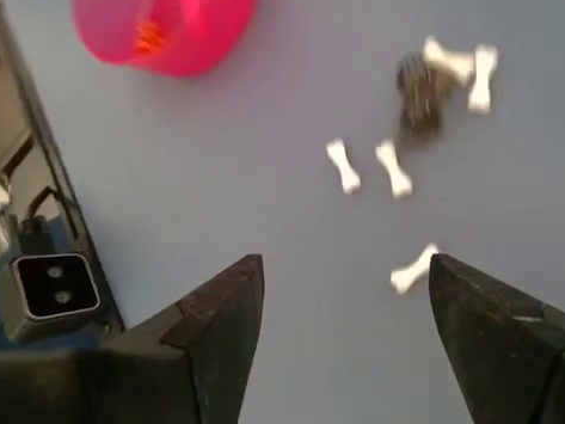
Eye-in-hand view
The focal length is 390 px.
Seen from my wrist camera, is the dark grey trinket located at <421, 91> above or below my line, and how far? Reply in plain English.
Answer:
Move 4.4 centimeters up.
Side of the dark grey trinket located at <421, 91> with respect to the end effector: left or right? Reply in plain English.
Answer:
Pretty sure it's right.
How much more forward travel do the fingers need to be level with the dark grey trinket located at <421, 91>? Reply in plain English.
Answer:
Looks like 8.3 centimeters.
